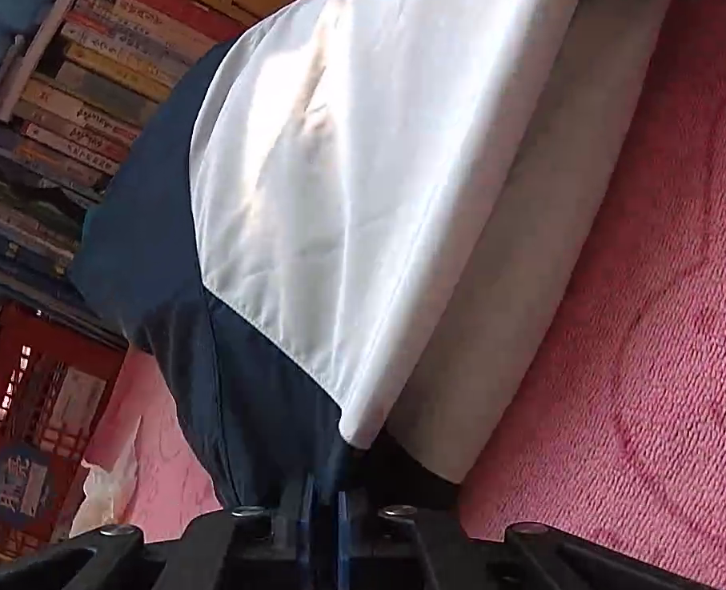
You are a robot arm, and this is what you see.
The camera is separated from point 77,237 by 545 mm.
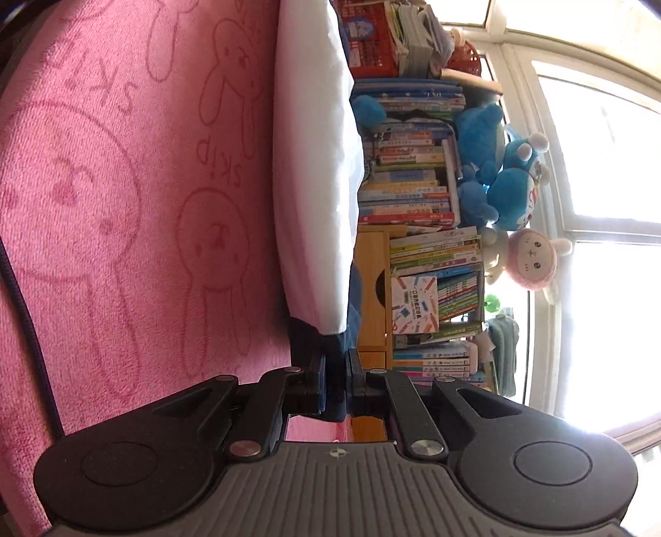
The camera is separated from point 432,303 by 599 mm.
